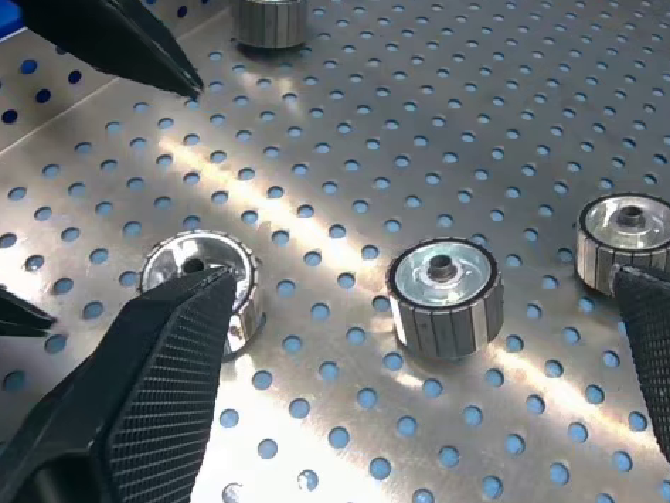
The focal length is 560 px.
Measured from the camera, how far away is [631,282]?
0.312ft

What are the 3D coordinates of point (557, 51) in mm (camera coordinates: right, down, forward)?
(122, -110, 294)

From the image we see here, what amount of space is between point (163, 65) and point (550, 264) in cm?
16.0

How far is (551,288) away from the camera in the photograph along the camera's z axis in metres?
0.217

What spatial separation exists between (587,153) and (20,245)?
0.243 meters

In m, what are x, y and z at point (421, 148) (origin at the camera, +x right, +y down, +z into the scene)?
(0.039, -0.047, 0.251)

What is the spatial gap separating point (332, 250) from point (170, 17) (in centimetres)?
14.8

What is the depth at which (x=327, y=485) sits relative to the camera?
0.574 feet

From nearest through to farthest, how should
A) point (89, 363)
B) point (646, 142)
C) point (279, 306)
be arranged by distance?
point (89, 363) → point (279, 306) → point (646, 142)

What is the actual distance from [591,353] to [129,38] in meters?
0.185

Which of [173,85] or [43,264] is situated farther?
[43,264]

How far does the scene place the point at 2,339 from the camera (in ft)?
0.625

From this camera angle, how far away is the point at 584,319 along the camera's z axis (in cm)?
20.8

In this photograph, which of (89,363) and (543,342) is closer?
(89,363)

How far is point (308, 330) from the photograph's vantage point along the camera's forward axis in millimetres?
201

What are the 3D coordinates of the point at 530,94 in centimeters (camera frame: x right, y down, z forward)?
(9.9, -8.0, 27.4)

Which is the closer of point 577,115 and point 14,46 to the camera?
point 14,46

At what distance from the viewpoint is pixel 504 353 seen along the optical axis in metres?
0.199

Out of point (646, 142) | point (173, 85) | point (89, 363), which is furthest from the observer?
point (646, 142)

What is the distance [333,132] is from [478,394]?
0.427 ft

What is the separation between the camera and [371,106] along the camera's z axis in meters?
0.263

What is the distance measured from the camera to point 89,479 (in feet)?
0.192
